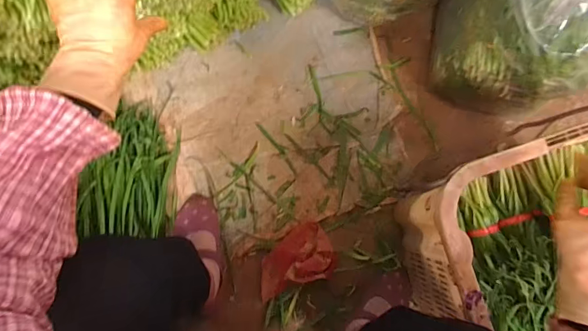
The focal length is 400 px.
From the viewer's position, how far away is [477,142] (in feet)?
2.993

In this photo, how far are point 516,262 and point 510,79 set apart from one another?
322 millimetres

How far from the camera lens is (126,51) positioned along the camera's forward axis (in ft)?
1.404

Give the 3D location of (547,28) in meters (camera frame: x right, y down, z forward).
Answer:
(0.390, -0.211, 0.621)

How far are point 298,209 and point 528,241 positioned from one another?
43.9cm

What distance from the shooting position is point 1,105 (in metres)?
0.357

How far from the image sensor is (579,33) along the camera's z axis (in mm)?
601

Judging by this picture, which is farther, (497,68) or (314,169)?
(314,169)

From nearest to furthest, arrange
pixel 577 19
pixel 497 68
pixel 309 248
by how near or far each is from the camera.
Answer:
pixel 577 19 → pixel 497 68 → pixel 309 248

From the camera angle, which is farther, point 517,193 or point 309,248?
point 309,248

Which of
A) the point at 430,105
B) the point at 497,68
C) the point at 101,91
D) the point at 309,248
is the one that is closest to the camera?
the point at 101,91

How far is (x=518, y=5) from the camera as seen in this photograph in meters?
0.626

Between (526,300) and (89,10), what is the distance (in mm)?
694

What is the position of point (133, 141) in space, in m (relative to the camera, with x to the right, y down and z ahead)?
(-0.326, -0.049, 0.817)

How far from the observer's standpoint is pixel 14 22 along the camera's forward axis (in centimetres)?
55.9

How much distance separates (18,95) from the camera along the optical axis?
35.5 cm

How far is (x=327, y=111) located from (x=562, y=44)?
44.6 cm

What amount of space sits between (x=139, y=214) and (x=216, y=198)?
15.7cm

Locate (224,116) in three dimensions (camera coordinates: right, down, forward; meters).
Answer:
(-0.154, -0.107, 0.888)

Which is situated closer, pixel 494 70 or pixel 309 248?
pixel 494 70

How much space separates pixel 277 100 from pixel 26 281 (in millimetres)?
666

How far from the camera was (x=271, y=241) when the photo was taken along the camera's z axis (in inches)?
33.66

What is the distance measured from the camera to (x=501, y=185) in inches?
29.67
